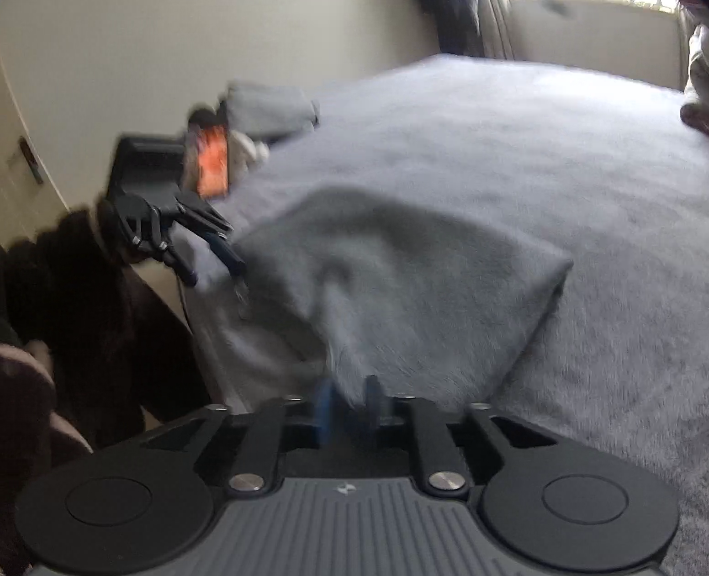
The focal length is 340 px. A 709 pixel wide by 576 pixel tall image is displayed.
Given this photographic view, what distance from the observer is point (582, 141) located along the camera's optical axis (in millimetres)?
449

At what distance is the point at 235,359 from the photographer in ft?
0.892

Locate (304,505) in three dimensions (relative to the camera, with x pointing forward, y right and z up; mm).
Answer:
(48, -8, -37)

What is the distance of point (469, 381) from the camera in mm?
198

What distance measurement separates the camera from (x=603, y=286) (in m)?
0.229

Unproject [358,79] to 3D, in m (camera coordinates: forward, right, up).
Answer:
(2.021, 0.032, 1.431)

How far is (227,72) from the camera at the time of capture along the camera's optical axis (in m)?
1.546

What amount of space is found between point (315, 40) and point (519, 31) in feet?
5.100

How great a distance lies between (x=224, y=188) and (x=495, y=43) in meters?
2.460

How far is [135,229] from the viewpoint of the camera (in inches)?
11.33

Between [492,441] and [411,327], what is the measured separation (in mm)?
171

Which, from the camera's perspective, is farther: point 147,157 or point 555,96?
point 555,96

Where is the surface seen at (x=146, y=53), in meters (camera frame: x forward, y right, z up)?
(1.224, -1.084, 1.254)

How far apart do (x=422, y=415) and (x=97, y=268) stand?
45.3 cm

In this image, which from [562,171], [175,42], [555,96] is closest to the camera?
[562,171]

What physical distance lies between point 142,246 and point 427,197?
332 mm

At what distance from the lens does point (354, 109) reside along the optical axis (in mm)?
966

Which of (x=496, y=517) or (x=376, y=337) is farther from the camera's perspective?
(x=376, y=337)

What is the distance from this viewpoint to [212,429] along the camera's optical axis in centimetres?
7.2

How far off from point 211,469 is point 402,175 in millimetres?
482

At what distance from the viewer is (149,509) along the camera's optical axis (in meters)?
0.040

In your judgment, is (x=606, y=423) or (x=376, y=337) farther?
(x=376, y=337)

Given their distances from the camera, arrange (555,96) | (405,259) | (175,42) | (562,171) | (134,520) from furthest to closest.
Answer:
(175,42) → (555,96) → (562,171) → (405,259) → (134,520)
